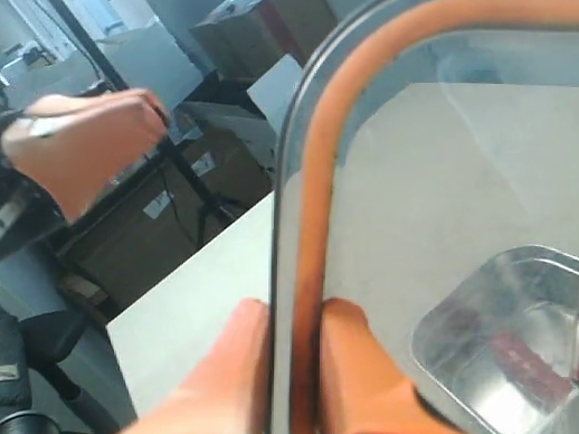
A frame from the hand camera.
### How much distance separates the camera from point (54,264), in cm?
Approximately 196.2 cm.

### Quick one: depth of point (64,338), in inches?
Approximately 38.7 in.

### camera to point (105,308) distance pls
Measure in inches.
Approximately 71.4 in.

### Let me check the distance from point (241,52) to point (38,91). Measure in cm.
Approximately 69.2 cm.

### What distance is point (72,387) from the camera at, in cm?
Approximately 112.9 cm.

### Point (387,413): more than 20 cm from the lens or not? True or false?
False.

